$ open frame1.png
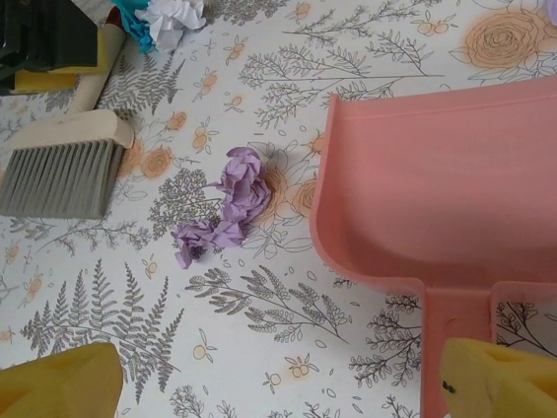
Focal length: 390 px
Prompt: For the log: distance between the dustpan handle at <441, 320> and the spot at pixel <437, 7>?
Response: The distance is about 20.8 cm.

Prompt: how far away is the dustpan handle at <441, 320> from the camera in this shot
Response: The dustpan handle at <441, 320> sits about 15.5 cm away.

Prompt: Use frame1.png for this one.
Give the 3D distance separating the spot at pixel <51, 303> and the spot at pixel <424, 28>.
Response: Around 33.9 cm.

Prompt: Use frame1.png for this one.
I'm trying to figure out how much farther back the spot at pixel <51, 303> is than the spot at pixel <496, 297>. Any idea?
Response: Around 15.2 cm deeper.

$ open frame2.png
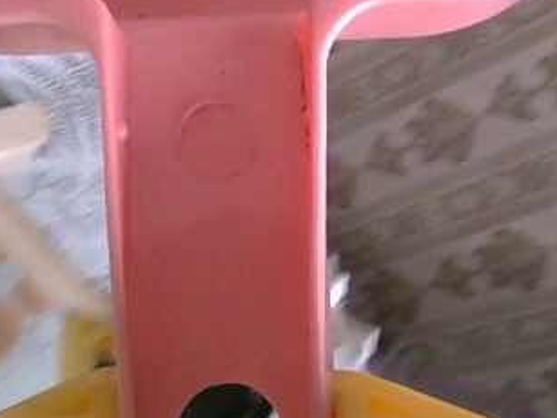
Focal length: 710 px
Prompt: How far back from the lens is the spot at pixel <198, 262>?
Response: Approximately 8.1 cm.

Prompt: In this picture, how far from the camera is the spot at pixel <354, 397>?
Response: 8.4 cm.

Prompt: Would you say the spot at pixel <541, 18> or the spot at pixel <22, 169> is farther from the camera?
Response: The spot at pixel <541, 18>.

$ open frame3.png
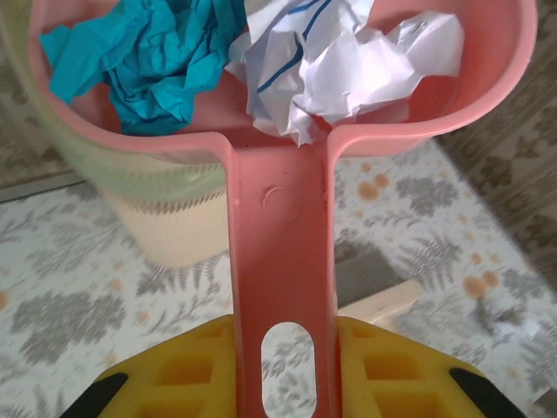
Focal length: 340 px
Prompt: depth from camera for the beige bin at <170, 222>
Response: Its depth is about 32.6 cm.

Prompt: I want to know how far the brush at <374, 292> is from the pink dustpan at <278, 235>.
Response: It comes to 38.7 cm.

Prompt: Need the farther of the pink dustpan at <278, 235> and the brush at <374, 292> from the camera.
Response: Farther: the brush

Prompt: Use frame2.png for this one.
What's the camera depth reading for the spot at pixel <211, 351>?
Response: Looks like 8.2 cm.

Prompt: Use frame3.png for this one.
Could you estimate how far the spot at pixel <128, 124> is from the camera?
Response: It's roughly 11.1 cm from the lens.

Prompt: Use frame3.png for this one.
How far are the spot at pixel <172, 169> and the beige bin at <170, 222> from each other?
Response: Roughly 10.7 cm.

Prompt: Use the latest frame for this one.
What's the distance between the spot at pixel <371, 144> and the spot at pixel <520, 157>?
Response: Best guess: 68.8 cm.

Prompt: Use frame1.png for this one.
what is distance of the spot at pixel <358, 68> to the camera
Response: It's about 26.2 cm away.

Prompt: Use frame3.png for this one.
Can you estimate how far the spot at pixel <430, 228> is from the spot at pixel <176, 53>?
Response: approx 58.9 cm

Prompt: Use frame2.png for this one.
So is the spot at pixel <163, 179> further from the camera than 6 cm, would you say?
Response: Yes

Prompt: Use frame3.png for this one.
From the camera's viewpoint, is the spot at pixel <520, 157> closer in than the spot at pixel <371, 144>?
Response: No

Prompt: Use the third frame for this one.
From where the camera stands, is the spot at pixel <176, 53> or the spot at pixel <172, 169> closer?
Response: The closer one is the spot at pixel <176, 53>.

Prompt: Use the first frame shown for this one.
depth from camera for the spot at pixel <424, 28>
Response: Estimated at 25.1 cm.

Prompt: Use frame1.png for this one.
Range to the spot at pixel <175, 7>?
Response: 33.8 cm, roughly.

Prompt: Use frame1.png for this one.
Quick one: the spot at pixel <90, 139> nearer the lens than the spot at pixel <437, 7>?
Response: No

